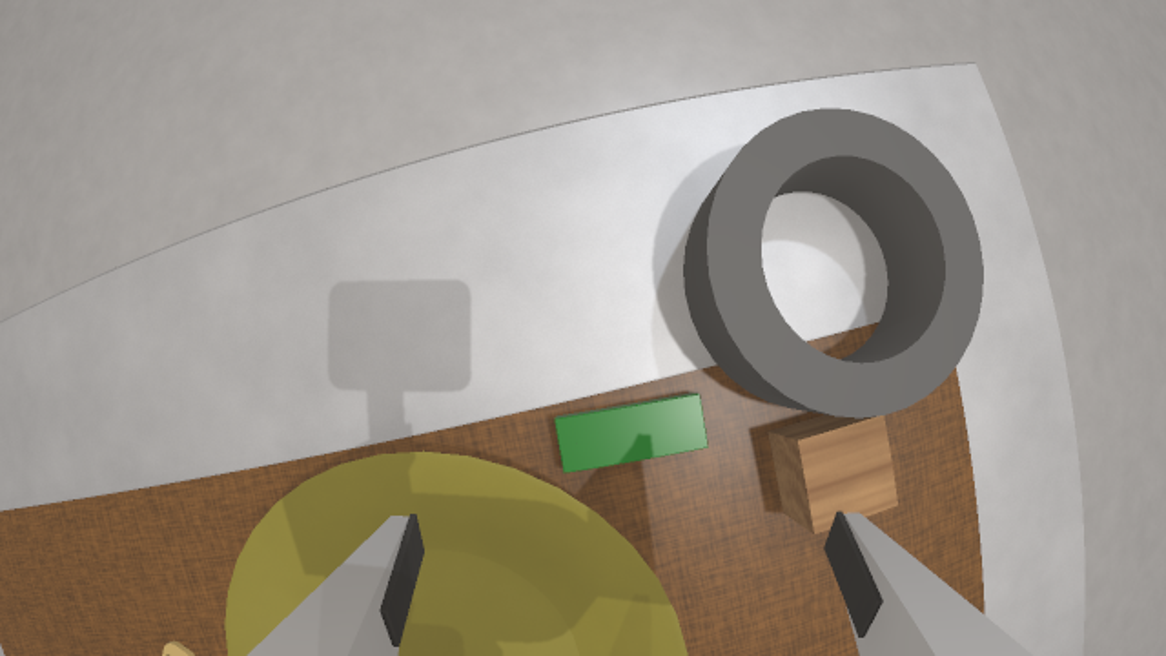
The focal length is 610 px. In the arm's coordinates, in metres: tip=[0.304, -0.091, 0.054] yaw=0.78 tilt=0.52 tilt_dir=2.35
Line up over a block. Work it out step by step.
Block: pixel (631, 432)
Where the gripper would land: (606, 457)
Offset right in the image: about 0.009 m
Offset up in the image: about 0.011 m
Image right, in the arm's axes = (cos(yaw), sin(yaw)) = (cos(0.78), sin(0.78)) = (0.711, 0.703)
Image up, in the arm's axes = (-sin(yaw), cos(yaw)) = (-0.703, 0.711)
Move = offset right * image right + offset up * image up = 0.009 * (0.711, 0.703) + 0.011 * (-0.703, 0.711) = (-0.001, 0.014) m
Target = tip + move = (0.304, -0.091) + (-0.001, 0.014) = (0.303, -0.077) m
Length of the move = sqrt((-0.001)^2 + 0.014^2) = 0.014 m
Lined up before moving (within 0.02 m)? 0.014 < 0.02, so yes
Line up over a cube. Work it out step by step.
Cube: pixel (833, 469)
Where the gripper would land: (606, 457)
Offset right in the image: about 0.083 m
Offset up in the image: about -0.002 m
Image right, in the arm's axes = (cos(yaw), sin(yaw)) = (cos(0.78), sin(0.78)) = (0.711, 0.703)
Image up, in the arm's axes = (-sin(yaw), cos(yaw)) = (-0.703, 0.711)
Move = offset right * image right + offset up * image up = 0.083 * (0.711, 0.703) + (-0.002) * (-0.703, 0.711) = (0.060, 0.057) m
Target = tip + move = (0.304, -0.091) + (0.060, 0.057) = (0.364, -0.034) m
Length of the move = sqrt(0.060^2 + 0.057^2) = 0.083 m
Lined up before moving (within 0.02 m)? 0.083 >= 0.02, so no
